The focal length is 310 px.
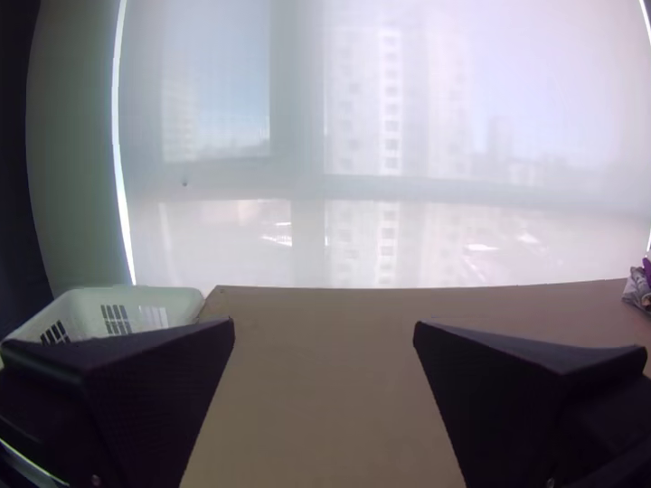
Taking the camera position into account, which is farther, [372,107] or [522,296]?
[372,107]

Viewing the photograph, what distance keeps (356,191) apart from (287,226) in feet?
0.646

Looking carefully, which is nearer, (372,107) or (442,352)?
(442,352)

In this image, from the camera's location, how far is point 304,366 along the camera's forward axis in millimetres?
387

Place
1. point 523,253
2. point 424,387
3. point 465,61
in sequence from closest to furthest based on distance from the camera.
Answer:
point 424,387, point 465,61, point 523,253

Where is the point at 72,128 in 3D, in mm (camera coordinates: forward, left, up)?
(729, 838, 390)

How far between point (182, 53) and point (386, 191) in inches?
26.37

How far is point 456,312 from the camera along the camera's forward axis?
0.506 meters

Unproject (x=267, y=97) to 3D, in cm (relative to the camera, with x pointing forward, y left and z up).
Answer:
(70.0, 14.3, 36.3)

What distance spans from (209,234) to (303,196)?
28.1 centimetres

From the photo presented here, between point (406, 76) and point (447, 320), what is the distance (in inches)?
22.47

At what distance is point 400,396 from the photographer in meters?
0.328

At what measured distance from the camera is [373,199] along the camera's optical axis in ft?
2.528

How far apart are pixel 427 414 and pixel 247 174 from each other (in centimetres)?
66.7

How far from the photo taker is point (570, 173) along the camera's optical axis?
0.699 m

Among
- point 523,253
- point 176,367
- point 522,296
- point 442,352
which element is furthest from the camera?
point 523,253

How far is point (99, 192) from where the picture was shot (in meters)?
0.796

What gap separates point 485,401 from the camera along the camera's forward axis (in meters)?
0.064

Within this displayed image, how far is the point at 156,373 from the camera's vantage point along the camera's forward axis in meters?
0.059

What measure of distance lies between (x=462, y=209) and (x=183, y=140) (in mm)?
759

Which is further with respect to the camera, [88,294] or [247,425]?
[88,294]

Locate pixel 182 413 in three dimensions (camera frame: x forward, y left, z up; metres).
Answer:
(0.067, 0.038, -0.044)

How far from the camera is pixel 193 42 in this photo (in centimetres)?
65.4
